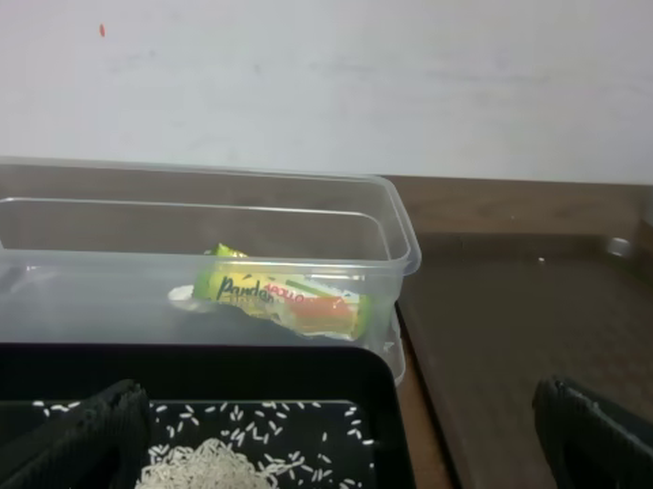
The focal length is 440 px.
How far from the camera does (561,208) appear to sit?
56.1 cm

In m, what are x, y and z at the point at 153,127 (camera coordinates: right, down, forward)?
(-0.219, -0.148, 0.562)

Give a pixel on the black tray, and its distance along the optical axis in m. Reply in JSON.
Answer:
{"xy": [173, 374], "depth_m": 0.272}

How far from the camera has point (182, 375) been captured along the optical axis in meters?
0.273

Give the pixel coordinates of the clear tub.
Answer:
(64, 245)

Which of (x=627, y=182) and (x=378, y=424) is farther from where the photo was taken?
(x=627, y=182)

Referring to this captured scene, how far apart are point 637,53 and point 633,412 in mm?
483

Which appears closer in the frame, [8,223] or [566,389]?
[566,389]

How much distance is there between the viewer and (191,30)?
509mm

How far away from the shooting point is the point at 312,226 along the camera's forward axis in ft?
1.226

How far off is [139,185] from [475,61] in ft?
1.398

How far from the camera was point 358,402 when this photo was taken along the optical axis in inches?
11.09

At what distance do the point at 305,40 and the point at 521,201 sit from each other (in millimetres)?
341

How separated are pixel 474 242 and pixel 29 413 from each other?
398 millimetres

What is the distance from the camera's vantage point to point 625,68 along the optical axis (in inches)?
22.05

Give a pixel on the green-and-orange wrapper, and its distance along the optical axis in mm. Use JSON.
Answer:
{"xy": [290, 299], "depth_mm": 264}

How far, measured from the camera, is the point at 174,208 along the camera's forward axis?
36.1 centimetres

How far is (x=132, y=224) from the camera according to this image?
36.7 centimetres

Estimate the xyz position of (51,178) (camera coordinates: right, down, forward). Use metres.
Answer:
(-0.212, -0.051, 0.344)

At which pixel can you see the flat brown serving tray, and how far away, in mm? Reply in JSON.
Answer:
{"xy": [542, 338], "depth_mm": 348}
